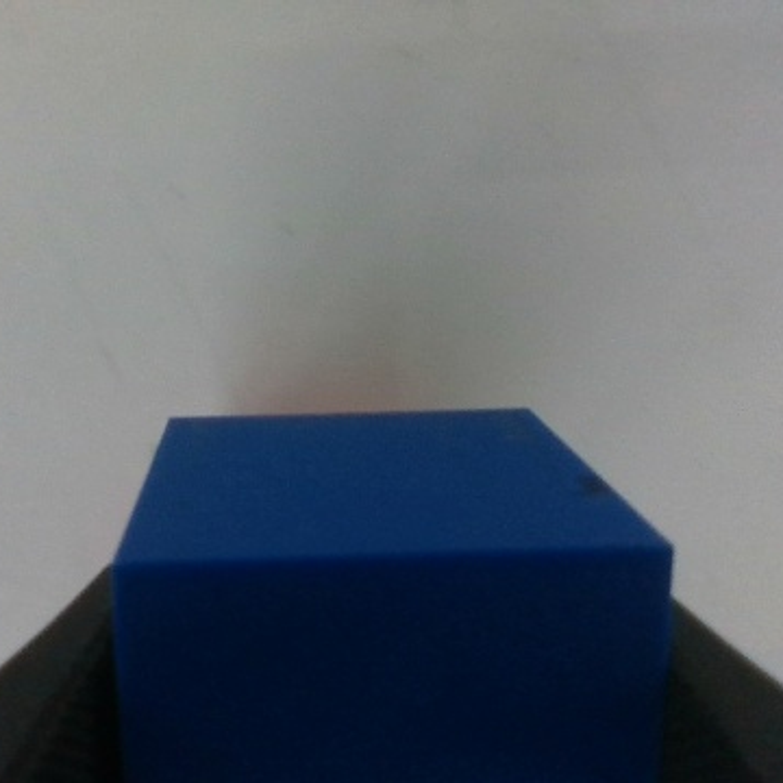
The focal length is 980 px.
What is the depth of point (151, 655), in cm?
10.6
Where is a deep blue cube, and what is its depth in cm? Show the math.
Position in the image: (390, 575)
Endpoints: (116, 597), (668, 597)
Size in the image = 668 − 116 = 552 px
Real size ≈ 6.0 cm
Distance from the camera = focal length × real size / size in the image = 980 × 6.0 / 552 = 10.7 cm
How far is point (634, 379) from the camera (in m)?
0.260
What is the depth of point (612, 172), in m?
0.262
